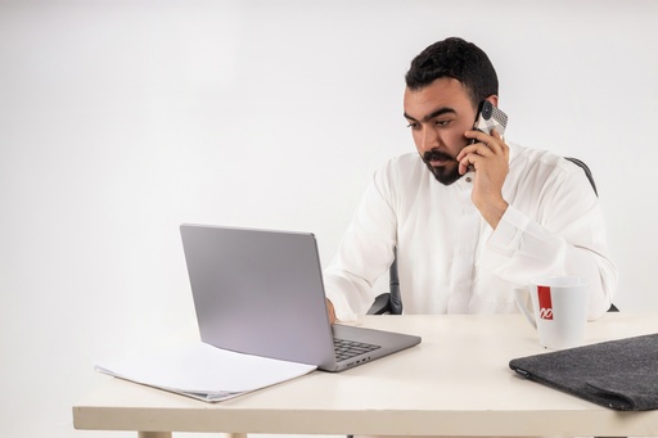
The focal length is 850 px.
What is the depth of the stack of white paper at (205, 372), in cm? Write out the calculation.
Opposite edges: (95, 365), (315, 369)
True size ≈ 34.5 cm
Size in pixels = √((315 − 95)² + (369 − 365)²) = 220 px
Depth = focal length × true size ÷ size in pixels = 850 × 34.5 ÷ 220 = 133.3 cm
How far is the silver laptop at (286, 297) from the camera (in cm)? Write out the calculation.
Opposite edges: (197, 321), (421, 339)
True size ≈ 36.7 cm
Size in pixels = √((421 − 197)² + (339 − 321)²) = 225 px
Depth = focal length × true size ÷ size in pixels = 850 × 36.7 ÷ 225 = 138.6 cm
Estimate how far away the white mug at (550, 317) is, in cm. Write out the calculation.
Opposite edges: (552, 276), (552, 350)
True size ≈ 12.2 cm
Size in pixels = 350 − 276 = 74 px
Depth = focal length × true size ÷ size in pixels = 850 × 12.2 ÷ 74 = 140.1 cm
